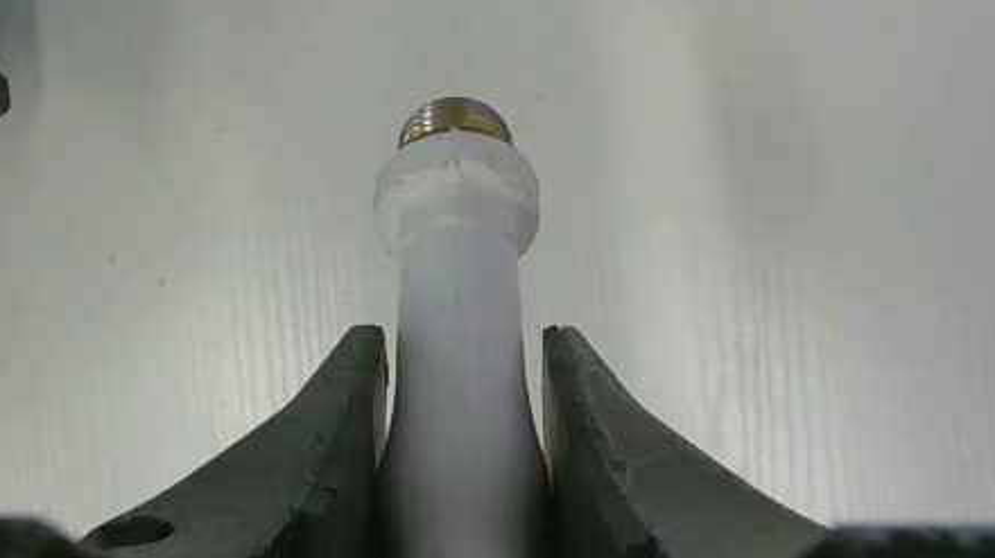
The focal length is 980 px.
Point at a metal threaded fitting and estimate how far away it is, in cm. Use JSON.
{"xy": [451, 114], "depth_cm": 16.4}
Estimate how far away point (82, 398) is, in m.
0.344
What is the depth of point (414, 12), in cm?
32.9
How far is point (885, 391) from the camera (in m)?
0.302
